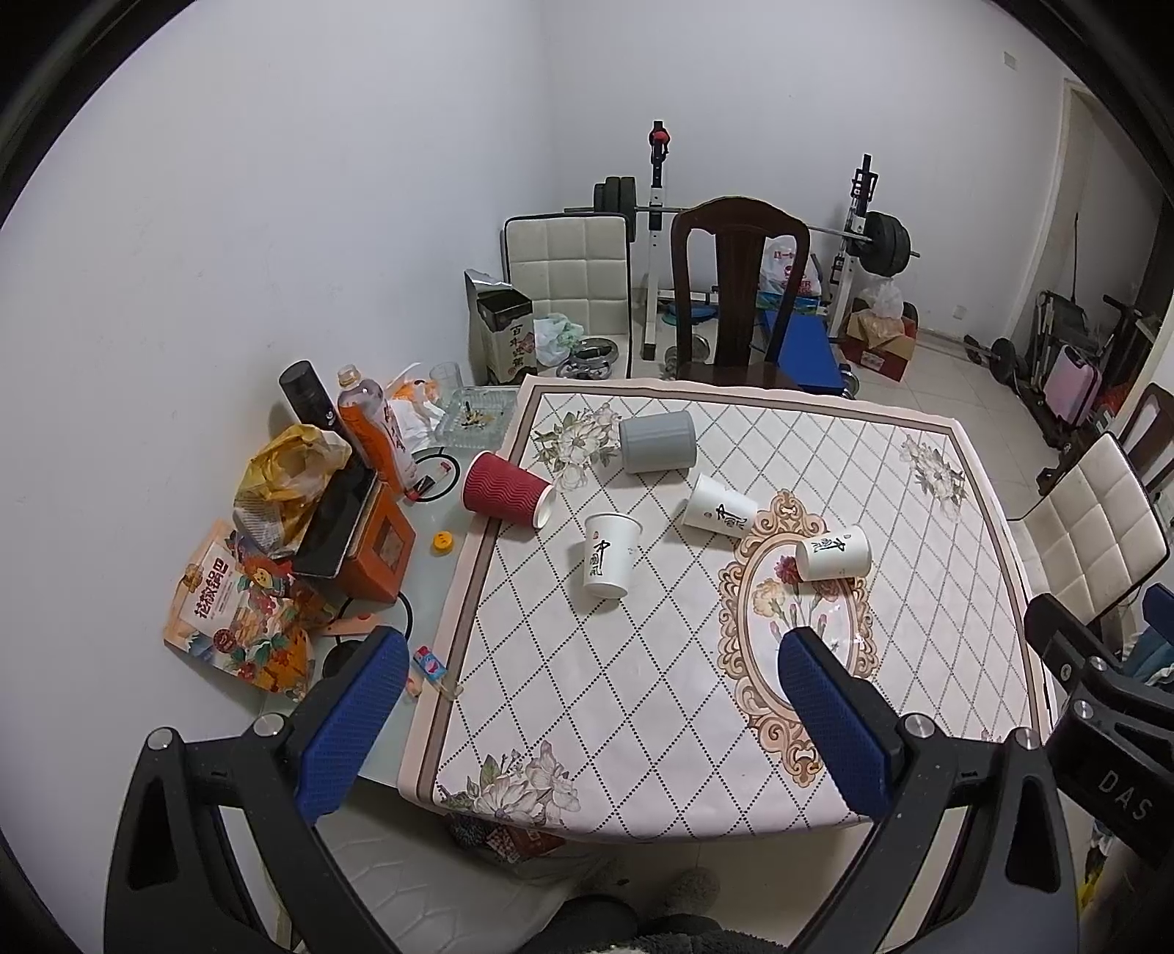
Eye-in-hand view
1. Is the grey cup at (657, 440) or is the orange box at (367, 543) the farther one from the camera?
The grey cup.
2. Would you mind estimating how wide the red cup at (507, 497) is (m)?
0.075 meters.
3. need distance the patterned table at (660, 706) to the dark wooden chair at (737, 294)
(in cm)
118.6 centimeters.
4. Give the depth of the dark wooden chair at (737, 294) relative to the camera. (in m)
1.211 meters.
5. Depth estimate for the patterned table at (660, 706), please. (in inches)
18.2 inches.
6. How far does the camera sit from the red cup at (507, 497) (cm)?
58.2 centimeters.
